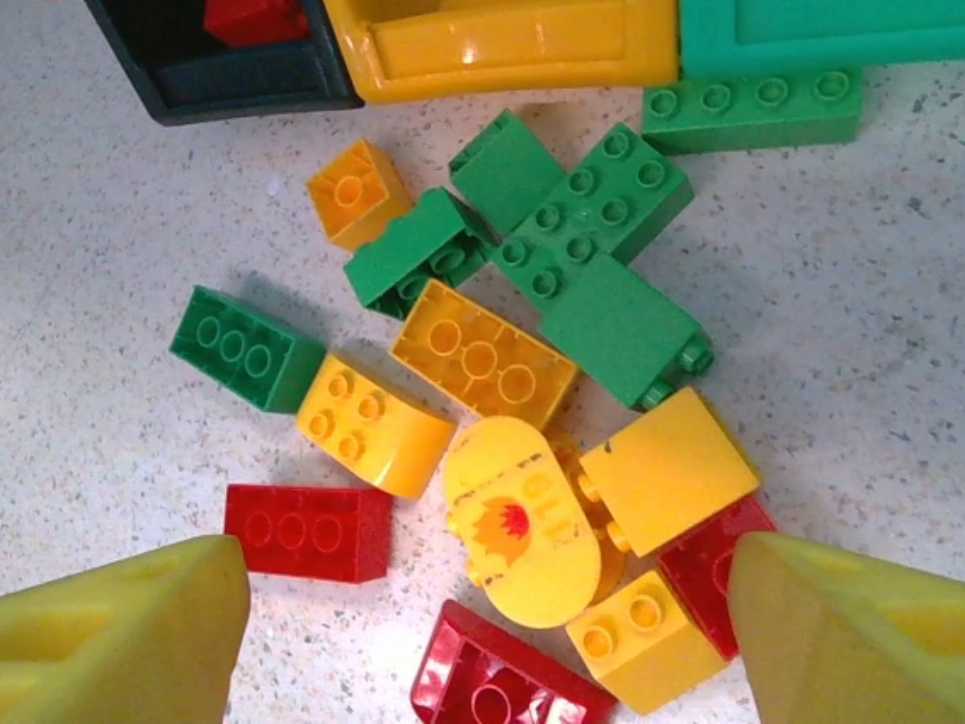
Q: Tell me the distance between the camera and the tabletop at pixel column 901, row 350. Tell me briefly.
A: Around 19.0 cm.
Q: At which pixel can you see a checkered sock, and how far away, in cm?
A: I can't answer that: there isn't a checkered sock in the photo.
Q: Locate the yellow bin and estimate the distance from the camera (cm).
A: column 492, row 26, 22.0 cm
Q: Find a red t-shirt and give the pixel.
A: No red t-shirt in view, so I can't say.
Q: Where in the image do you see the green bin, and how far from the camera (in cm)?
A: column 850, row 17, 17.7 cm
